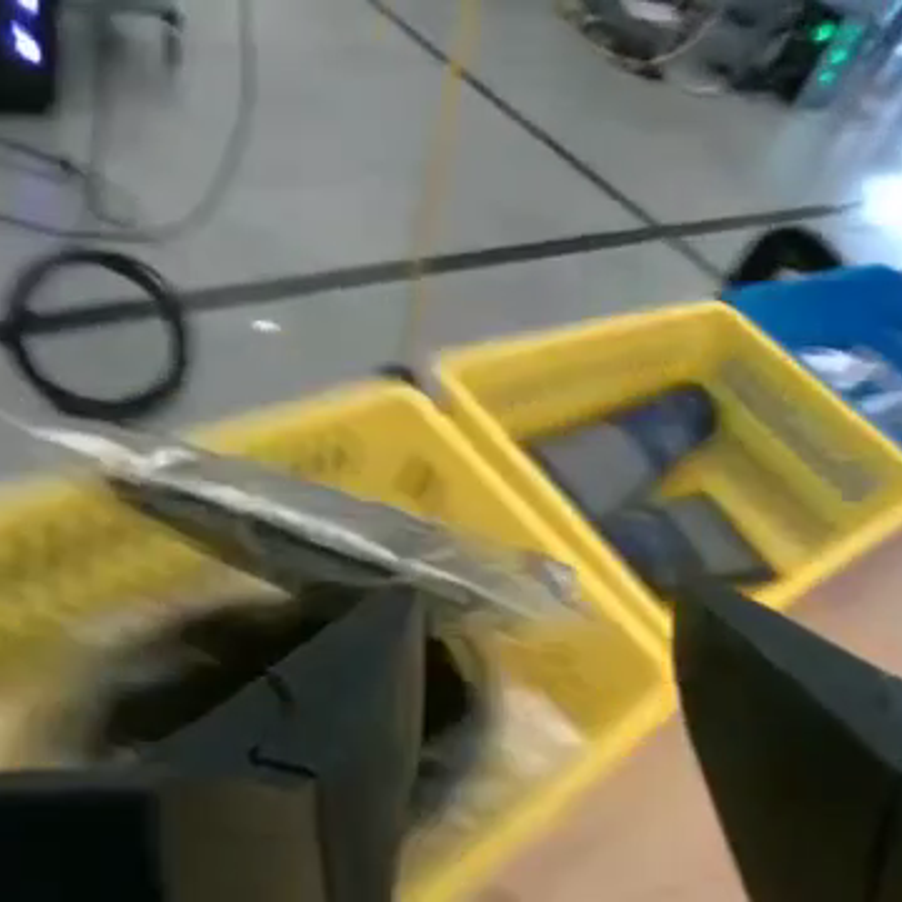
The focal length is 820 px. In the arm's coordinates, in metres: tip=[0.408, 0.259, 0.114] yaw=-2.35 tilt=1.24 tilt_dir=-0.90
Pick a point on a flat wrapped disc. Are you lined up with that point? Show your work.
Flat wrapped disc: pixel (326, 522)
Spot straight below the gripper: below the image
Offset right in the image ≈ -0.024 m
Offset up in the image ≈ 0.060 m
Image right, in the arm's axes = (cos(yaw), sin(yaw)) = (cos(-2.35), sin(-2.35)) = (-0.703, -0.711)
Image up, in the arm's axes = (-sin(yaw), cos(yaw)) = (0.711, -0.703)
Move = offset right × image right + offset up × image up = -0.024 × (-0.703, -0.711) + 0.060 × (0.711, -0.703) = (0.060, -0.025) m
New position = tip + move = (0.408, 0.259) + (0.060, -0.025) = (0.468, 0.234) m
Length of the move = √(0.060² + (-0.025)²) = 0.065 m
Lined up (within 0.02 m)? 0.065 ≥ 0.02, so no
